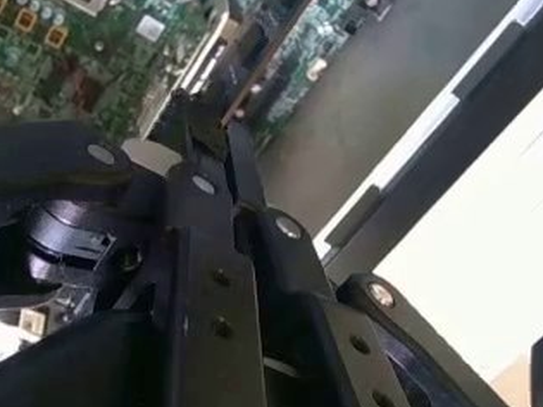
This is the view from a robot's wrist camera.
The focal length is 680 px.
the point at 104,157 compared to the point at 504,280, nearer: The point at 104,157
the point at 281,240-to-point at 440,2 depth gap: 8 inches
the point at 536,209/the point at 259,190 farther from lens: The point at 536,209
